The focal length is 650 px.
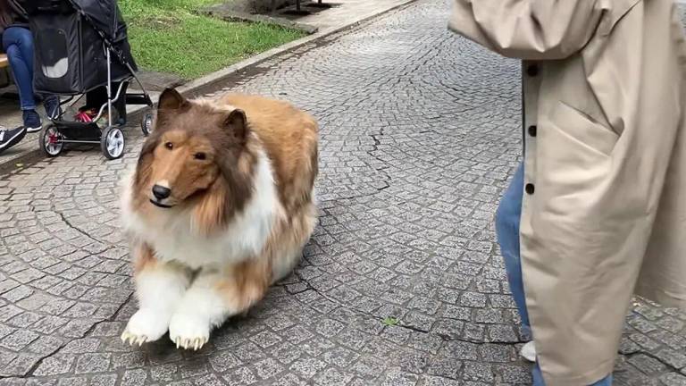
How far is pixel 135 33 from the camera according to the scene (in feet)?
33.3

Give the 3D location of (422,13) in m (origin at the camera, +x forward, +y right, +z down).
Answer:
(14.51, 1.79, -4.01)

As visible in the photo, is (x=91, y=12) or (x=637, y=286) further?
(x=91, y=12)

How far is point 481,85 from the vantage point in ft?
27.5

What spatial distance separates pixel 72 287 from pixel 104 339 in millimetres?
618

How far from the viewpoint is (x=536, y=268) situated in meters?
2.23

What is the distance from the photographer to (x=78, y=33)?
545cm

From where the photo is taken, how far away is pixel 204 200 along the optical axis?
3.01m

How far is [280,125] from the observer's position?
3869 millimetres

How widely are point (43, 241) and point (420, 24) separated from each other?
10.2 meters

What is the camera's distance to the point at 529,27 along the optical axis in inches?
78.9

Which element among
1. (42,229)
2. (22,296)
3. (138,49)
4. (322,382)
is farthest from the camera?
(138,49)

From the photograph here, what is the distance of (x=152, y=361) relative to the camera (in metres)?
3.13

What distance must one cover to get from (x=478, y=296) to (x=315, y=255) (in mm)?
1077

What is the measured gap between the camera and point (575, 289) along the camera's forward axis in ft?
7.13

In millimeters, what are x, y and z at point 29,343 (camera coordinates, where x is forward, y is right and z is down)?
(3271, -1581, 760)

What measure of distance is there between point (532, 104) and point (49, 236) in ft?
11.2

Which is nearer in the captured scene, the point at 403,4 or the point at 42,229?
the point at 42,229

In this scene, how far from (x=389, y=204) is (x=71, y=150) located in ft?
10.3

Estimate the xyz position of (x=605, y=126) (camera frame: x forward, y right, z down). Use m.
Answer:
(2.07, 0.84, -0.21)

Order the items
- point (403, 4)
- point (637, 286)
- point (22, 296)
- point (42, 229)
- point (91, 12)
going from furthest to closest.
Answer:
point (403, 4) > point (91, 12) > point (42, 229) > point (22, 296) > point (637, 286)

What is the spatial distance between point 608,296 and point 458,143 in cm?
408

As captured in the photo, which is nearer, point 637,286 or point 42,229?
point 637,286
